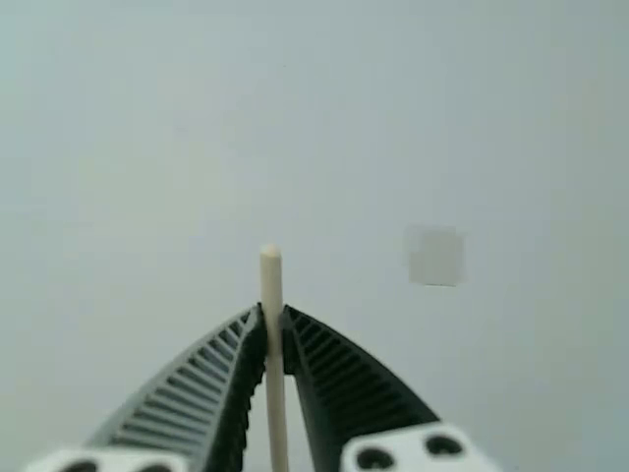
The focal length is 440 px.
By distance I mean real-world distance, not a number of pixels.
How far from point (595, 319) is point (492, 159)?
0.202 m

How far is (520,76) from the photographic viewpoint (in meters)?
0.456

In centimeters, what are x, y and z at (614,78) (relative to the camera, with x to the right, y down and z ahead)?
(31.9, -16.9, 46.9)

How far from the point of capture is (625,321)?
0.476 m

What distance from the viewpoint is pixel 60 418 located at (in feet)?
1.336

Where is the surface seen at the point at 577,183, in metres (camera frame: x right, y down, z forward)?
(0.276, -0.057, 0.466)

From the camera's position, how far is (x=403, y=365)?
44.5 centimetres

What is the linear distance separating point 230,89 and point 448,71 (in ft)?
0.715

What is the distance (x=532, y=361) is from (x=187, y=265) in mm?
364

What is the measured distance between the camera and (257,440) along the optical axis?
421mm

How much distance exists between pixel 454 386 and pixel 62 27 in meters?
0.507

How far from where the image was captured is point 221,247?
1.381ft

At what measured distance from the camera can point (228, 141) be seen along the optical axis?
1.384 ft

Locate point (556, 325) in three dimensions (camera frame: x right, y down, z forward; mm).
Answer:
(255, 92, 466)

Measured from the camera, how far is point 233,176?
42.2 centimetres

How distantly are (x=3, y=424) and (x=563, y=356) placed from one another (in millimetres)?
551

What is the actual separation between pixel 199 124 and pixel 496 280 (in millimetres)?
335

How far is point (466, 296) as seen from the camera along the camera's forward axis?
0.453 meters
